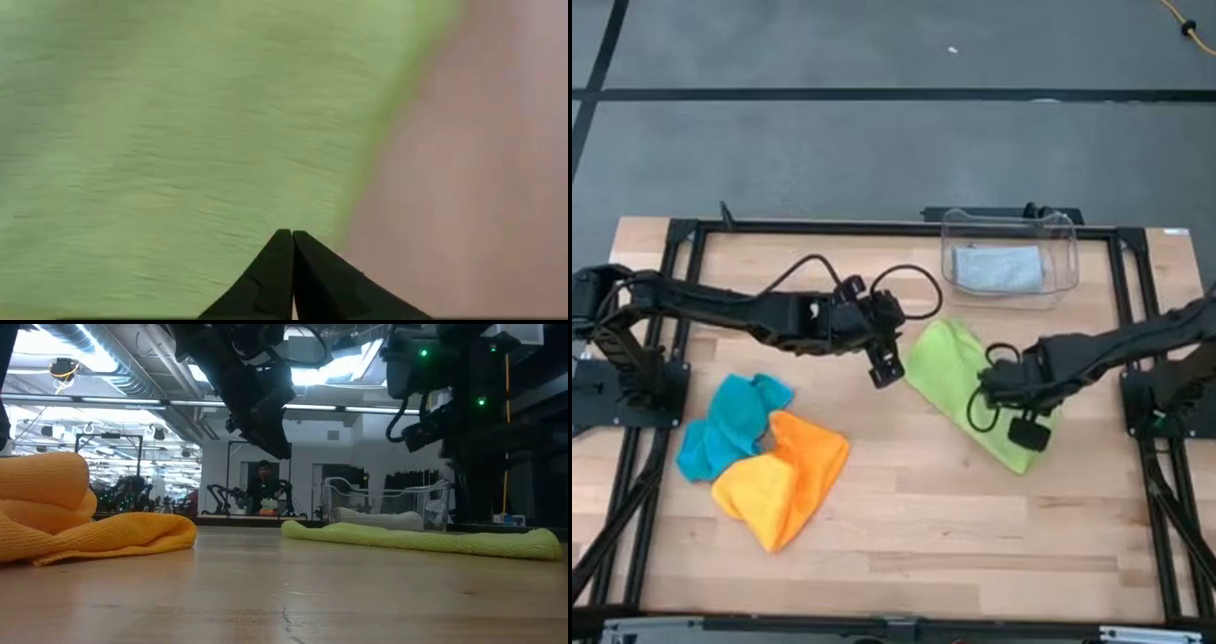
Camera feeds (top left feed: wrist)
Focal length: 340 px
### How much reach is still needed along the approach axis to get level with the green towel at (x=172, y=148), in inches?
~1.3 in

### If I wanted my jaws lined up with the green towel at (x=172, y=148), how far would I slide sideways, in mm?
Left 46 mm

